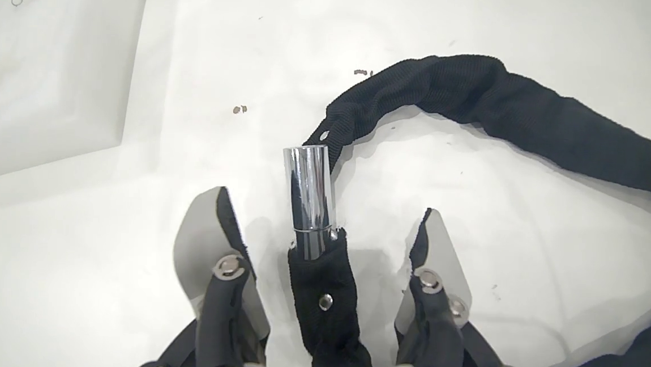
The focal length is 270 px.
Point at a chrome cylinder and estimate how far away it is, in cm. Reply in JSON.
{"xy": [307, 163], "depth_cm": 10.9}
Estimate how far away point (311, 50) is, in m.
0.176
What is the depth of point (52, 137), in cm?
16.2
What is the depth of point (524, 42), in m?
0.155
